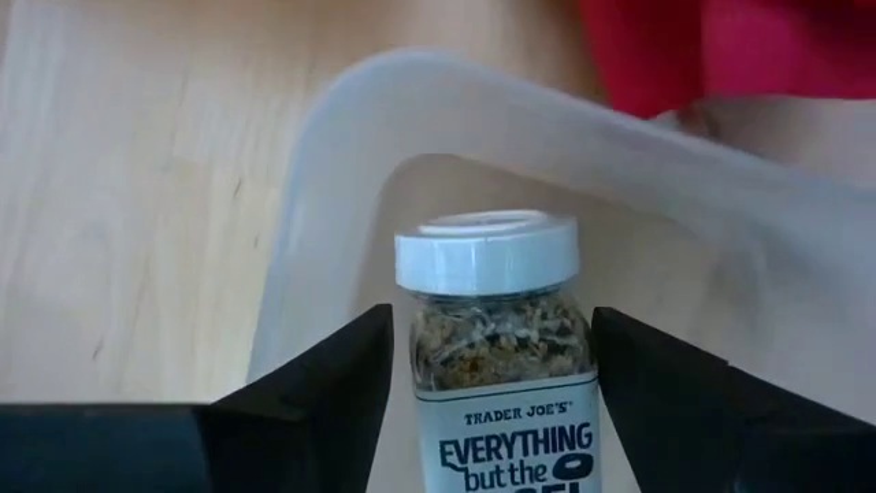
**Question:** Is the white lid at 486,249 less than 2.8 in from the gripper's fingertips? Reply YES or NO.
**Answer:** YES

